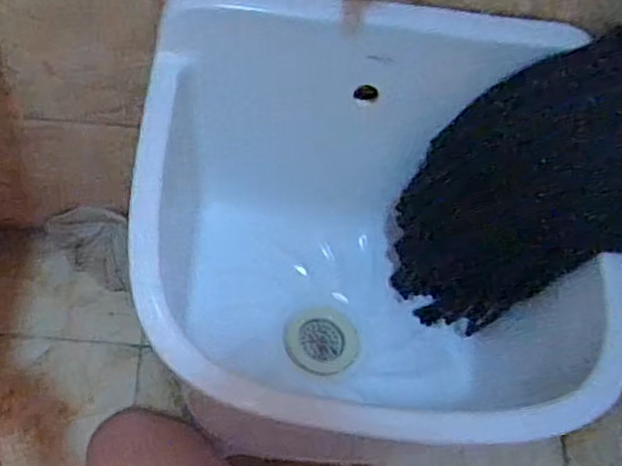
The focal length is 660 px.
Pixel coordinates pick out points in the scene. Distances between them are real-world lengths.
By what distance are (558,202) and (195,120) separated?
1.100 feet

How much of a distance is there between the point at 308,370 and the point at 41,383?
1.234ft

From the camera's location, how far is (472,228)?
68.8cm

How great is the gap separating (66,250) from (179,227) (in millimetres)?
313

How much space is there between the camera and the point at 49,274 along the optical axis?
88.9cm

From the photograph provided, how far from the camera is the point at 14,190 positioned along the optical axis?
883 mm

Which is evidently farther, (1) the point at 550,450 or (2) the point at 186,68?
(1) the point at 550,450

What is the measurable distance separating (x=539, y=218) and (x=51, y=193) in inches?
24.93

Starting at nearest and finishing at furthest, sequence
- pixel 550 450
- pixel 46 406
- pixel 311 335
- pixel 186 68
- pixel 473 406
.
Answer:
pixel 186 68 < pixel 473 406 < pixel 311 335 < pixel 46 406 < pixel 550 450

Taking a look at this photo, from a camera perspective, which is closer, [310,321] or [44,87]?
[44,87]

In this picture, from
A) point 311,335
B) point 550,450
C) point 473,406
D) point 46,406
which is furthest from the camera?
point 550,450

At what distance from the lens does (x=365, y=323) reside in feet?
2.459

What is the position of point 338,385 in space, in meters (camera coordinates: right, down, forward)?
(0.030, 0.167, 0.720)

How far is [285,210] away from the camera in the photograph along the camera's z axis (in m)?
0.726

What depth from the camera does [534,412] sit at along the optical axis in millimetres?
595

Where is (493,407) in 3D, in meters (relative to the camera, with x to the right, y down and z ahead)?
(0.172, 0.167, 0.642)

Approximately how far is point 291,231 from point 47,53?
31.1 cm

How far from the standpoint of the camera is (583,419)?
1.763 ft

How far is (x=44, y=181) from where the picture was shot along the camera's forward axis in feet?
2.940

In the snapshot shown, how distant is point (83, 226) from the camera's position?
2.986 ft

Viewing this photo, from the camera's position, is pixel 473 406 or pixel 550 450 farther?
pixel 550 450

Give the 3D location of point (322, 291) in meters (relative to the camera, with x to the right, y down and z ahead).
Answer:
(0.013, 0.067, 0.749)

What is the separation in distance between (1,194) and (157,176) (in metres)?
0.466
